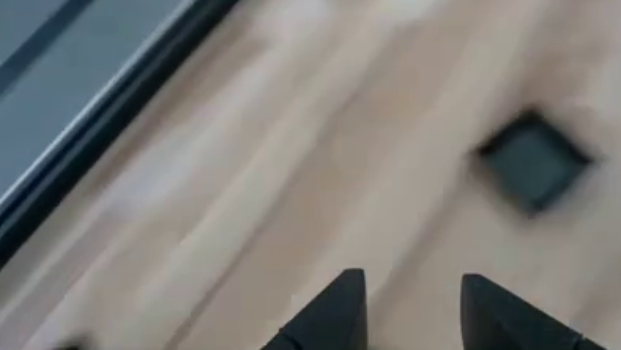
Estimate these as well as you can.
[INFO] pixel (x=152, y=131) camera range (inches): 15.8
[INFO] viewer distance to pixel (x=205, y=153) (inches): 15.2
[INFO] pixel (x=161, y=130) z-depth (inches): 15.8
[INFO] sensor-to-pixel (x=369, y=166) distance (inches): 14.2
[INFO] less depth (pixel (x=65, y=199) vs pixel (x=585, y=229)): pixel (x=585, y=229)
